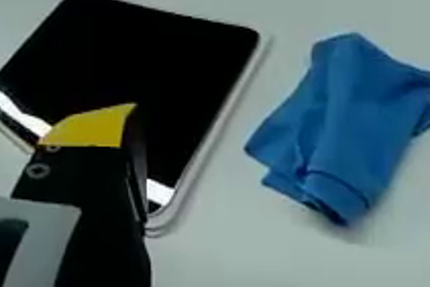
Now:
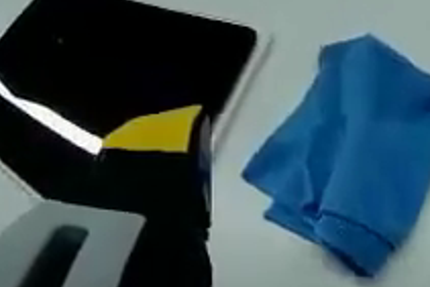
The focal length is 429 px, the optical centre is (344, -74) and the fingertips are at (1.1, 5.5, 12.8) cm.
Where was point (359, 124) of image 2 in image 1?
[341, 107]
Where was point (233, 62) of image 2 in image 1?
[238, 58]
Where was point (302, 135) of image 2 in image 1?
[295, 116]
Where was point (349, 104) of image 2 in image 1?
[334, 90]
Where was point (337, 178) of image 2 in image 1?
[321, 150]
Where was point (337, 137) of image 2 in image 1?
[322, 117]
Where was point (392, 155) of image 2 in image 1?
[368, 132]
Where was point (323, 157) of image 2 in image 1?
[310, 135]
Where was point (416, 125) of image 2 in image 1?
[389, 107]
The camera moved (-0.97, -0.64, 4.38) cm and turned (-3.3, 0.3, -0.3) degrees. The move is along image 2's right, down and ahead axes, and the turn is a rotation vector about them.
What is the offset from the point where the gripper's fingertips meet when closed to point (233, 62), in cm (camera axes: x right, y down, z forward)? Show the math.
In image 1: (238, 58)
Lens distortion: significant, but it mostly cancels in the depth
Without the rotation = (238, 58) rotated by (3.3, -0.3, 0.3) degrees = (237, 31)
Shift in y = 31 - 62 = -31 px
Pixels from centre = 31 - (-74) = 105 px
Depth = (focal length · move down - pixels from centre · move ahead) / shift = (429 · (-0.64) - 105 · 4.38) / (-31) = (-274.56 - 459.9) / (-31) = -734.46 / (-31) = 23.7 cm
Right of the camera ≈ -6.5 cm
Down from the camera ≈ 8.0 cm
From the fingertips = (right, down, depth) - fingertips = (-6.5, 8.0, 23.7) - (1.1, 5.5, 12.8) = (-7.6, 2.5, 10.9) cm
Between the fingers? no
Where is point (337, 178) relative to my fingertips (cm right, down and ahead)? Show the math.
In image 1: (321, 150)
Lens distortion: too large to triangulate
Estimated depth ≈ 15.5 cm
Right of the camera ≈ -0.3 cm
Down from the camera ≈ 10.4 cm
From the fingertips = (right, down, depth) - fingertips = (-0.3, 10.4, 15.5) - (1.1, 5.5, 12.8) = (-1.4, 4.9, 2.7) cm
Between the fingers? no
